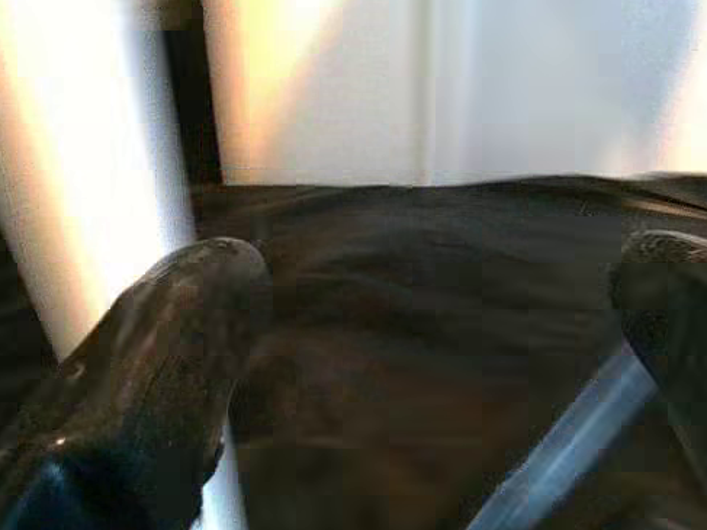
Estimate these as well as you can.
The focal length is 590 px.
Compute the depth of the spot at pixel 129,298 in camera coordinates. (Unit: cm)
Estimated at 7.5 cm.
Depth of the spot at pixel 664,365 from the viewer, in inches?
It's 3.3 in away.
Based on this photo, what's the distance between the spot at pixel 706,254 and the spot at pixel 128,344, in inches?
Best guess: 2.9 in.
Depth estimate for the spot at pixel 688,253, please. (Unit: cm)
Depth: 8.0 cm.
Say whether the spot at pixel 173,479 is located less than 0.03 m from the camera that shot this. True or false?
false
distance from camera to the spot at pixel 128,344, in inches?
Roughly 2.7 in.
